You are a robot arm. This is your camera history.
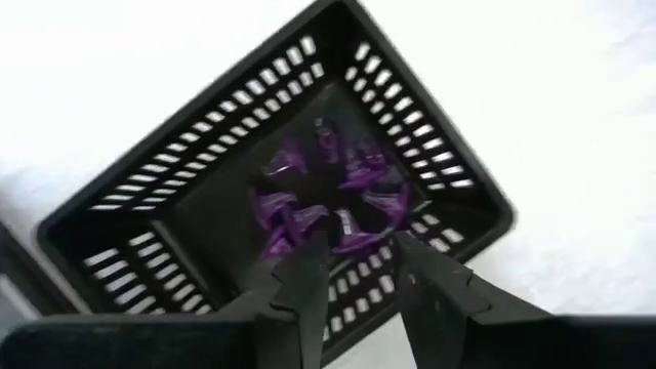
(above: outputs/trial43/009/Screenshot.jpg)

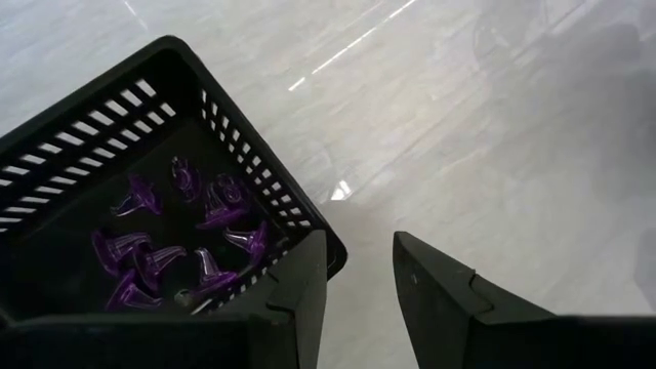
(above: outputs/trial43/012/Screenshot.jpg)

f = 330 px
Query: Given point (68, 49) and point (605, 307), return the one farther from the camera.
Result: point (605, 307)
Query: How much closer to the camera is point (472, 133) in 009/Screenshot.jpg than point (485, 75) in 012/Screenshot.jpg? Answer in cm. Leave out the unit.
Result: 3.6
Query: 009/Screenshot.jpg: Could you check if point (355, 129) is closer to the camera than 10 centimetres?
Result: no
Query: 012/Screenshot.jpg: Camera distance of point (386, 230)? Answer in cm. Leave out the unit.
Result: 20.0
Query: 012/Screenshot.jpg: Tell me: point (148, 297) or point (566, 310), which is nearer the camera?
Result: point (148, 297)
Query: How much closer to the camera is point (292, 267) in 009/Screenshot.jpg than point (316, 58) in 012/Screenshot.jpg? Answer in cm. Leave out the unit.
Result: 11.4
